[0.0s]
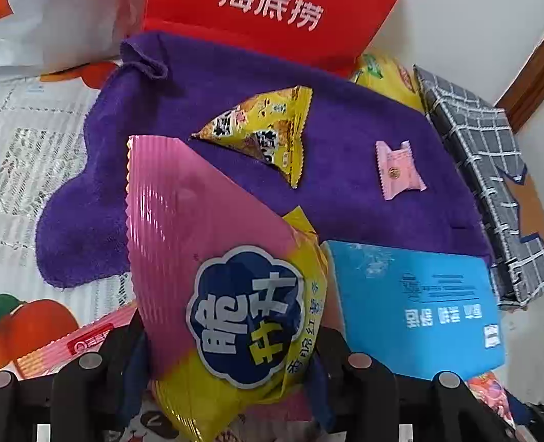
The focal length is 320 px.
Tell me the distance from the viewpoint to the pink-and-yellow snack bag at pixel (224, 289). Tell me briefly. 8.2 centimetres.
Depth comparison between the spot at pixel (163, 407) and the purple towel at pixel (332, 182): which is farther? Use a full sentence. The purple towel at pixel (332, 182) is the more distant one.
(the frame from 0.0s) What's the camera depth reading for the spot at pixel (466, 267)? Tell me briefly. The depth is 18.5 centimetres.
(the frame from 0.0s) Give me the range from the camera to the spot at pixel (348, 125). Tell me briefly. Roughly 31.5 centimetres from the viewpoint.
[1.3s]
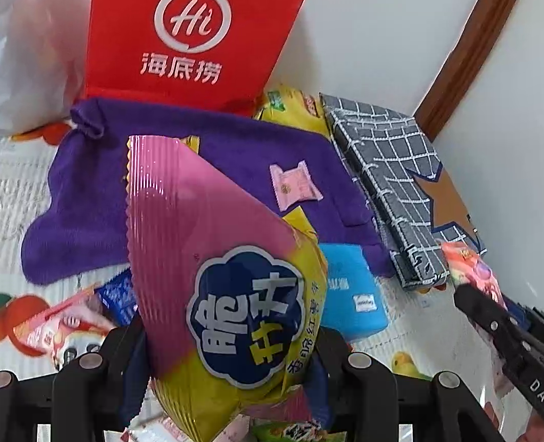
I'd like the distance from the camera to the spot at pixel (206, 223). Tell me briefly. 8.3 centimetres.
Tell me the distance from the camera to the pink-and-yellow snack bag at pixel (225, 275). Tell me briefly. I'd estimate 8.1 centimetres.
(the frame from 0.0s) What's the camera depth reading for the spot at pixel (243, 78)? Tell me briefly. Around 28.3 centimetres.
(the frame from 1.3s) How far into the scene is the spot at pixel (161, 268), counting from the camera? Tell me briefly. I'd estimate 8.3 centimetres.
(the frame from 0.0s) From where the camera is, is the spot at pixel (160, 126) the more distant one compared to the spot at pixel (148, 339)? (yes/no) yes
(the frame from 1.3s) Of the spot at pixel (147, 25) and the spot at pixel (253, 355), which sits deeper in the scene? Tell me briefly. the spot at pixel (147, 25)
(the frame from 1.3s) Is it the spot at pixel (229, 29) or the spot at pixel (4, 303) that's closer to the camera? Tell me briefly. That would be the spot at pixel (4, 303).
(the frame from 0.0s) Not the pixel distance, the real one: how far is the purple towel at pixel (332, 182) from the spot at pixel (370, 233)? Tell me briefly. Estimated: 5.2 centimetres.
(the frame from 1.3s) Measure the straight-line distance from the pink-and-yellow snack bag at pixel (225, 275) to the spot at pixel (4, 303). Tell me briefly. 22.2 centimetres
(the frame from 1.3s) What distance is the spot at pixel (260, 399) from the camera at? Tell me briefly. 8.2 centimetres, roughly.
